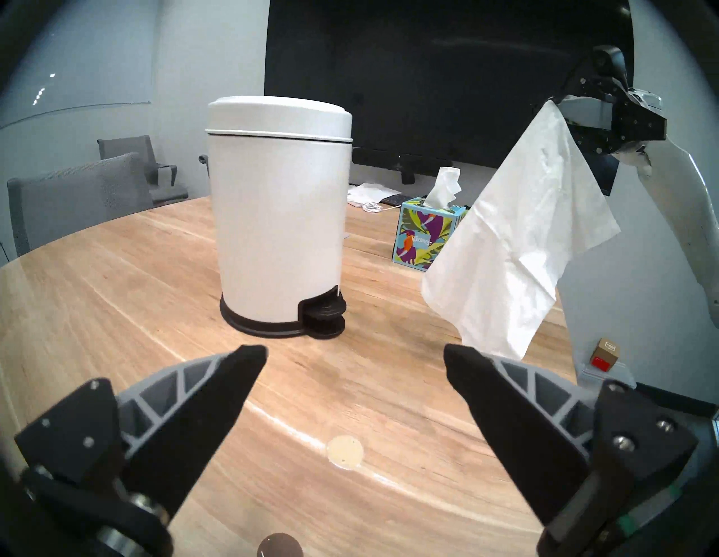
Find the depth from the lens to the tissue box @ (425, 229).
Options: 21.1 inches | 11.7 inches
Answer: 21.1 inches
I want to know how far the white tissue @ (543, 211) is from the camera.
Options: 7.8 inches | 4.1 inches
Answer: 7.8 inches
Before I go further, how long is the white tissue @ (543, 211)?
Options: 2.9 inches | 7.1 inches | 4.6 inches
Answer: 7.1 inches
